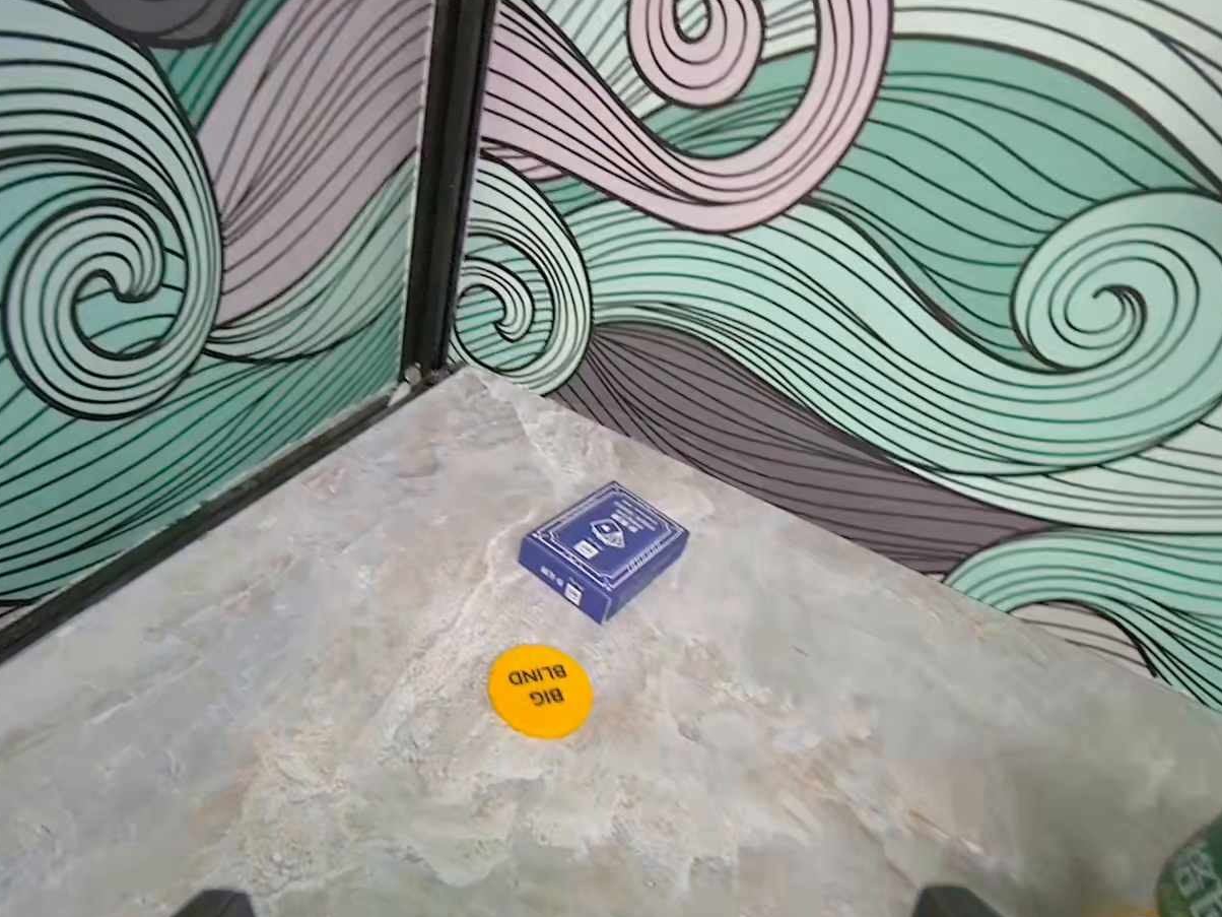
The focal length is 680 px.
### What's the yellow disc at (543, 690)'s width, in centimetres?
about 4.9 centimetres

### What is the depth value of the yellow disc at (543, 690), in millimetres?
about 318 millimetres

